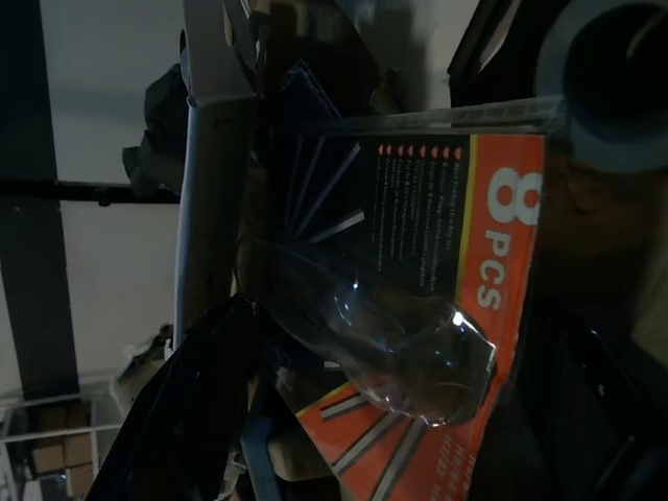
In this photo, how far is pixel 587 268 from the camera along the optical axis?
0.087 m

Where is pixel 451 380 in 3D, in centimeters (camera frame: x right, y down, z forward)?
(2.2, 2.6, 8.3)

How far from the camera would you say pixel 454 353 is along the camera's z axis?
3.22 inches

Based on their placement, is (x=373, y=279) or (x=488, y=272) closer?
(x=488, y=272)

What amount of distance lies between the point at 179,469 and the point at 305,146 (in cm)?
8.5

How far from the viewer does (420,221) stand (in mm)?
88

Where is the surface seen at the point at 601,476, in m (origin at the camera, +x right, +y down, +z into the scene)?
(0.043, 0.037, 0.068)

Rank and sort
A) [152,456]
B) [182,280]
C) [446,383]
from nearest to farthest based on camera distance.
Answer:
[152,456] → [446,383] → [182,280]

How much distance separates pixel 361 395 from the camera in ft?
0.335

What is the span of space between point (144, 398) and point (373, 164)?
0.067 metres

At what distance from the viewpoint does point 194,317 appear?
12.0 centimetres

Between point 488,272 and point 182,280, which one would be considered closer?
point 488,272

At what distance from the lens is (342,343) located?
0.342 ft

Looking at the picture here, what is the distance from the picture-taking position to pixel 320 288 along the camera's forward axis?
0.112m

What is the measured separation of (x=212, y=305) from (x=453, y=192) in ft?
0.259

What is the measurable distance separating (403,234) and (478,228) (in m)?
0.019

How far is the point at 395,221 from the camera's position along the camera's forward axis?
0.094 metres

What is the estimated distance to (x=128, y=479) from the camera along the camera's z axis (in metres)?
0.061

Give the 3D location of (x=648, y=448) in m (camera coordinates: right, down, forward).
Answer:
(0.047, 0.030, 0.063)

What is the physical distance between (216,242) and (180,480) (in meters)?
0.064

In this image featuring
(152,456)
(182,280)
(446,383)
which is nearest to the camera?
(152,456)

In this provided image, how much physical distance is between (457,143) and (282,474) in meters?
0.115
